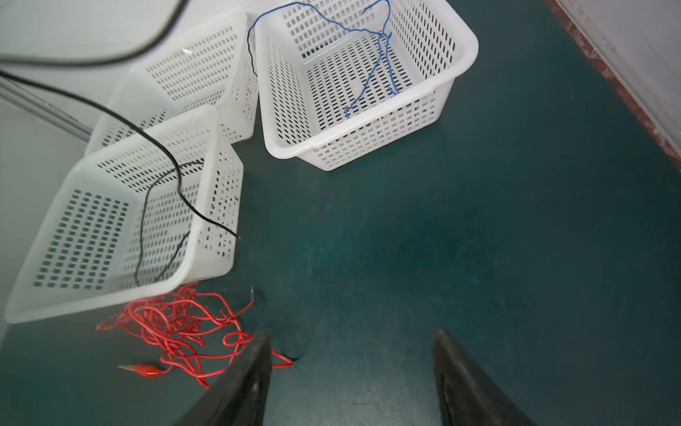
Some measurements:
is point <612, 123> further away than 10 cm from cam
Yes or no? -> yes
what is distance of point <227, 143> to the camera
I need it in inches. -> 15.1
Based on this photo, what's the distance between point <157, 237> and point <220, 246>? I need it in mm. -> 216
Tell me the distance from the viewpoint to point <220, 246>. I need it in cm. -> 33.0
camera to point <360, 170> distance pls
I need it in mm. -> 366
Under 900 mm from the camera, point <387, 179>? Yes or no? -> yes
